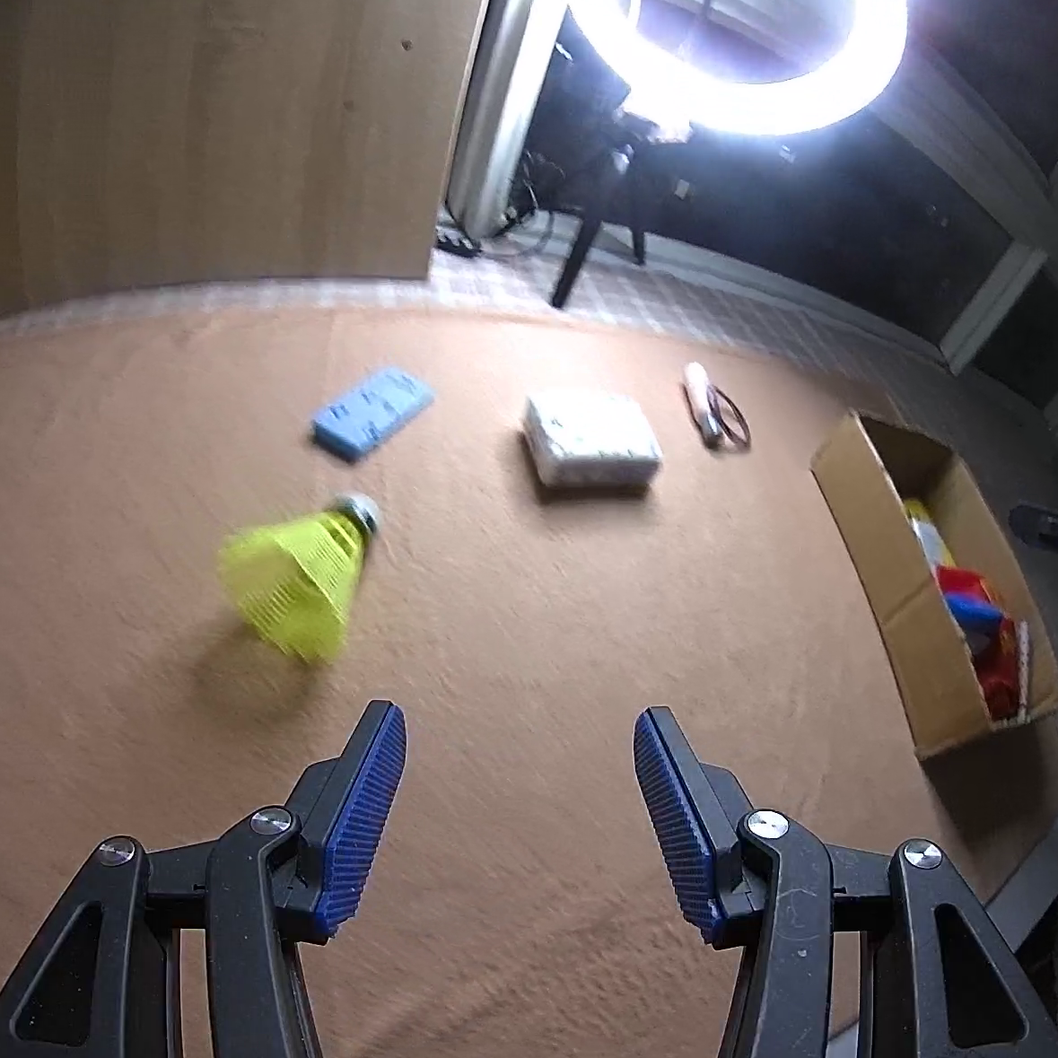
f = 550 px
- I'm trying to figure out if the white tissue pack or the yellow shuttlecock is closer to the camera. Which?
1) the yellow shuttlecock
2) the white tissue pack
- 1)
- For a two-finger grasp, how wide is the white tissue pack?
1) 11.6 cm
2) 5.5 cm
3) 8.0 cm
- 3)
- How much distance lies between the white tissue pack at (590, 432) and the yellow shuttlecock at (302, 575), point to point?
1) 18.7 cm
2) 9.5 cm
3) 36.7 cm
- 1)
- Give the depth of the tripod relative to the camera.
1) 64.8 cm
2) 41.1 cm
- 2)
